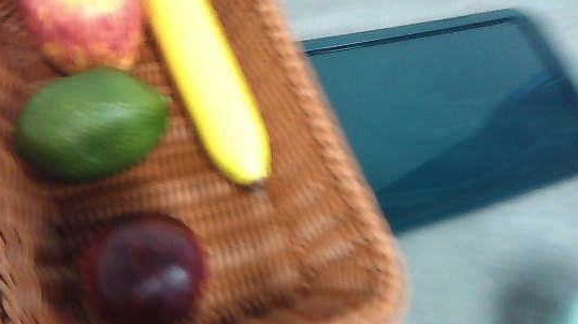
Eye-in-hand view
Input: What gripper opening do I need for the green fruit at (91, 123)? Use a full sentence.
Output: Measured across, the green fruit at (91, 123) comes to 54 millimetres.
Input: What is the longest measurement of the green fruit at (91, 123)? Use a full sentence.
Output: Tip to tip, the green fruit at (91, 123) measures about 85 millimetres.
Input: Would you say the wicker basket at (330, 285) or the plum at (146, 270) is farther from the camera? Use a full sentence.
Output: Looking at the wicker basket at (330, 285) and the plum at (146, 270), the one further back is the wicker basket.
